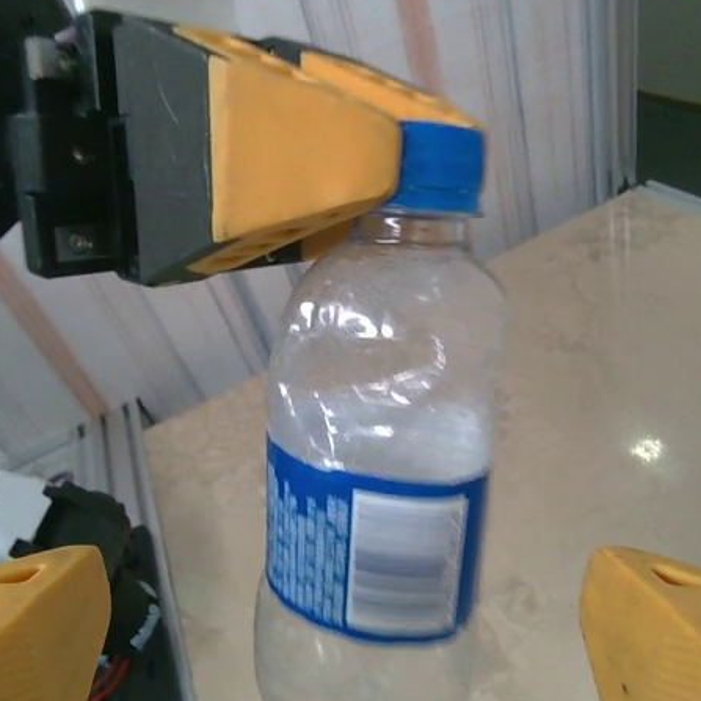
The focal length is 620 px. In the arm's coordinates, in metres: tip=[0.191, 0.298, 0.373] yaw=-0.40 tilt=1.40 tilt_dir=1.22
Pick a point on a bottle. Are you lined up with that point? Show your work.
Bottle: at (375, 497)
Going straight down, the gripper lands: below the picture
Offset right in the picture ≈ 0.002 m
Offset up in the picture ≈ 0.029 m
Picture right, in the arm's axes = (cos(yaw), sin(yaw)) = (cos(-0.40), sin(-0.40)) = (0.921, -0.389)
Picture up, in the arm's axes = (-sin(yaw), cos(yaw)) = (0.389, 0.921)
Move = offset right · picture right + offset up · picture up = 0.002 · (0.921, -0.389) + 0.029 · (0.389, 0.921) = (0.013, 0.026) m
Target = tip + move = (0.191, 0.298) + (0.013, 0.026) = (0.204, 0.324) m
Distance to move = √(0.013² + 0.026²) = 0.029 m
Lined up (within 0.02 m)? 0.029 ≥ 0.02, so no
